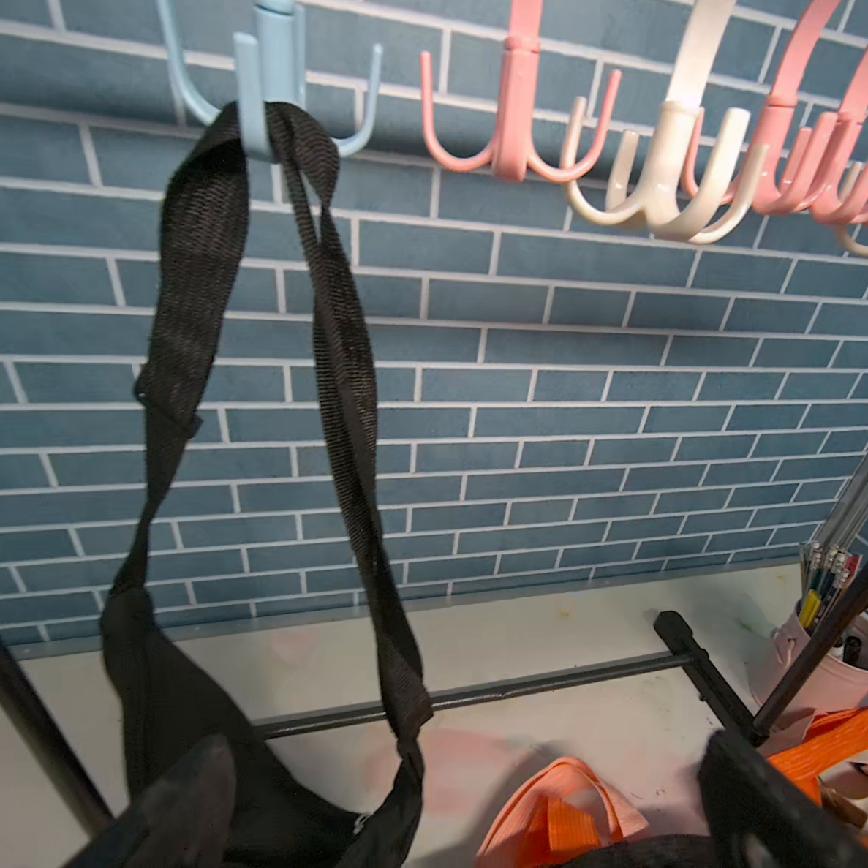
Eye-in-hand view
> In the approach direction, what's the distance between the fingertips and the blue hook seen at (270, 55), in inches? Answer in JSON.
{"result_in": 3.8}
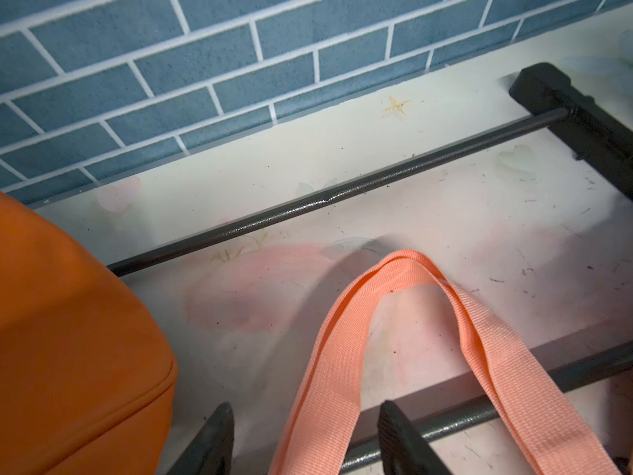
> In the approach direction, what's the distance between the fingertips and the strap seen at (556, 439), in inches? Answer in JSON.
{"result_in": 0.7}
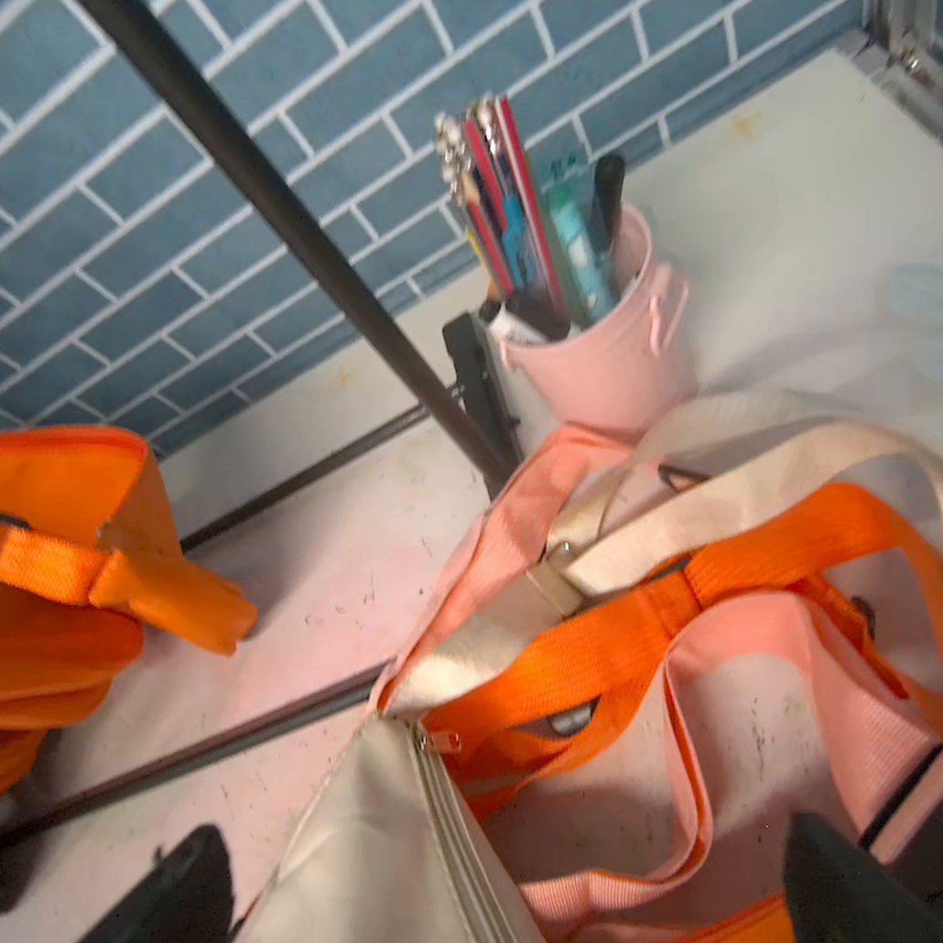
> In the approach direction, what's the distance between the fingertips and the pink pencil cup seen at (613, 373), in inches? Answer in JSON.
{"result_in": 10.3}
